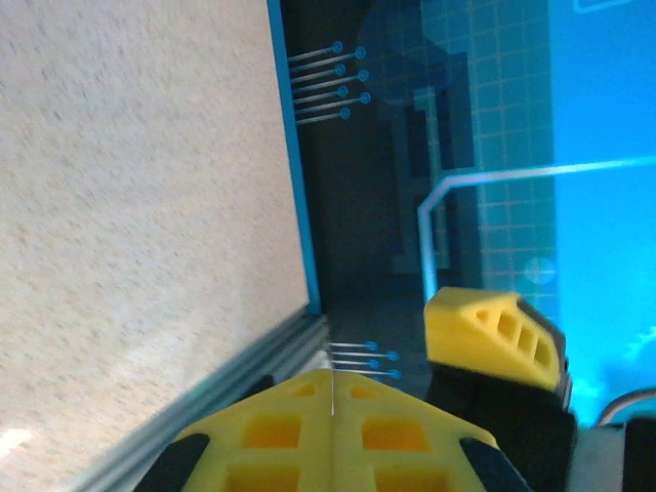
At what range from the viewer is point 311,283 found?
759 mm

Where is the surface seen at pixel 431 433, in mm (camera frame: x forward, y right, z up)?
(65, 17, -31)

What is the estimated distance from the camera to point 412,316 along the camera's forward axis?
71.3cm

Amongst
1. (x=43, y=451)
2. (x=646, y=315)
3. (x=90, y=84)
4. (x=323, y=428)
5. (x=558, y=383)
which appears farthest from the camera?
(x=646, y=315)

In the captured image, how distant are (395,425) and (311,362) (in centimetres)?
66.7

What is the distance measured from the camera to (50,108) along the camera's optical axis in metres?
0.320

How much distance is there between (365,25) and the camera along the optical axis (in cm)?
65.3

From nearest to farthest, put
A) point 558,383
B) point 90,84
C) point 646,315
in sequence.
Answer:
point 558,383
point 90,84
point 646,315

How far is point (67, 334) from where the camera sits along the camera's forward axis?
32.2 centimetres

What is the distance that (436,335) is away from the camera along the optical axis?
0.172 meters

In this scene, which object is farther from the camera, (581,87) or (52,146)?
(581,87)

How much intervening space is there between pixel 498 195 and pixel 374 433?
0.621m

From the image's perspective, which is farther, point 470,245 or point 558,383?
point 470,245

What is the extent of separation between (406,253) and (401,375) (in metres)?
0.232

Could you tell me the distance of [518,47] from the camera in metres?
0.577

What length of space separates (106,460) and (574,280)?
64.1 cm

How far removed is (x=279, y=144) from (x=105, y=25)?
0.314 meters

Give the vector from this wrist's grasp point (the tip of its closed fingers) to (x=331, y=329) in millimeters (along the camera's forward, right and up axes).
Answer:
(686, 6, -130)

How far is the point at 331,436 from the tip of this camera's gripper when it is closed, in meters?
0.030

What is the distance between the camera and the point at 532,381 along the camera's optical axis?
16.7cm

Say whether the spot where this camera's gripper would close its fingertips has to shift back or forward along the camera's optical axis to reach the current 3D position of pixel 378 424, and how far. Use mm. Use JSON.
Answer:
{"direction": "back", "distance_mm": 24}

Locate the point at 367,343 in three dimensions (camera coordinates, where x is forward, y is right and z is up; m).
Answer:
(0.756, 0.075, -0.186)

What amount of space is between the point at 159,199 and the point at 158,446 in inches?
9.90

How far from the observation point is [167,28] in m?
0.441

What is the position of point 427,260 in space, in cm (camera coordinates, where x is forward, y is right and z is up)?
(68.4, 17.1, -2.6)

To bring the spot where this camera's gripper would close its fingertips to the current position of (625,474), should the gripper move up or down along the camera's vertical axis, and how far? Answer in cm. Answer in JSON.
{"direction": "down", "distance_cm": 5.1}
